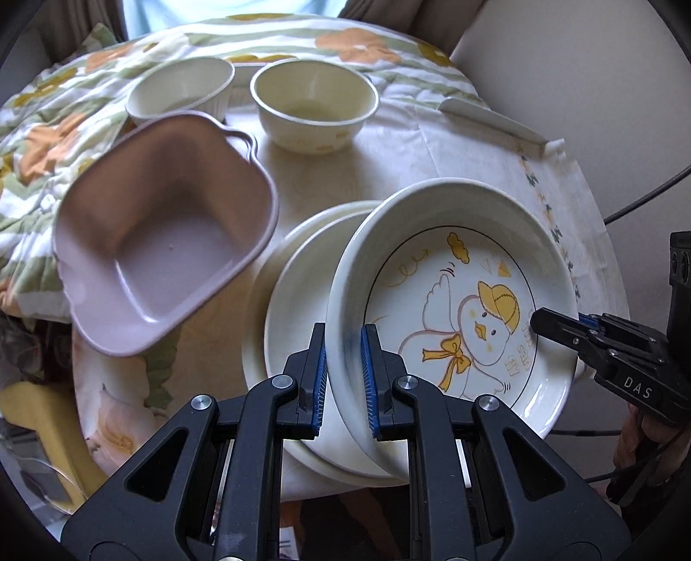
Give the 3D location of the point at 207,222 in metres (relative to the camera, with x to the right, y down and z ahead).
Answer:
(-0.107, -0.034, 0.184)

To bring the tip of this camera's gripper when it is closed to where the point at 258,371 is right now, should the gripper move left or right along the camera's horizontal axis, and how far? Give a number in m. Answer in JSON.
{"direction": "left", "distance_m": 0.049}

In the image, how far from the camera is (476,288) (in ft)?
0.506

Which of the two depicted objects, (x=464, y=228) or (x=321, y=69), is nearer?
(x=464, y=228)

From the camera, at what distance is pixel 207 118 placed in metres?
0.148

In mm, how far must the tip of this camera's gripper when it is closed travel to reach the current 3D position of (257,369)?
54

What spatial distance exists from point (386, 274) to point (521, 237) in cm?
10.6

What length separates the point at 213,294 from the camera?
0.366 feet

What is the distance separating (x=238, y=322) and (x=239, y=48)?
2.586 feet

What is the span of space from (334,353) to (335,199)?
0.488 feet

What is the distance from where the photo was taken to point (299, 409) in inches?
2.75

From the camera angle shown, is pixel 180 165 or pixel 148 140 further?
pixel 180 165

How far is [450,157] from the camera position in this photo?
28.2 cm

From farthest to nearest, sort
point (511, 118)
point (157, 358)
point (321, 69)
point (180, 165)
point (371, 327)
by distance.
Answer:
1. point (511, 118)
2. point (321, 69)
3. point (180, 165)
4. point (157, 358)
5. point (371, 327)

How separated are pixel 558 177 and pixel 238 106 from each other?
0.512m

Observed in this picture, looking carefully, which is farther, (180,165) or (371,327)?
(180,165)

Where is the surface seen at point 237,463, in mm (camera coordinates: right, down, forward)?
(-25, 46, 45)

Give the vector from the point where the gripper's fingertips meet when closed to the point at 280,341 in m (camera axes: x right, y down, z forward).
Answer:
(-0.038, 0.009, 0.017)

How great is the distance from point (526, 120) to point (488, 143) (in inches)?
25.92

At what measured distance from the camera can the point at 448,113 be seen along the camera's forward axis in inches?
11.92

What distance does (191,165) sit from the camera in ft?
0.569

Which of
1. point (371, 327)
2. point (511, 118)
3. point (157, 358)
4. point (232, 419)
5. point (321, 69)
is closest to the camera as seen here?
point (232, 419)

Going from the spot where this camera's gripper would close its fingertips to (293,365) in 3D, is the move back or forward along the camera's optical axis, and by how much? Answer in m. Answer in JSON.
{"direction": "back", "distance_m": 0.041}

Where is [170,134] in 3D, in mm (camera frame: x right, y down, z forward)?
(-131, -98, 150)

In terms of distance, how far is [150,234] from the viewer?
168 millimetres

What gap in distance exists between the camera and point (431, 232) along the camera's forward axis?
0.157m

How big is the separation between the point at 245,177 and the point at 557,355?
0.817ft
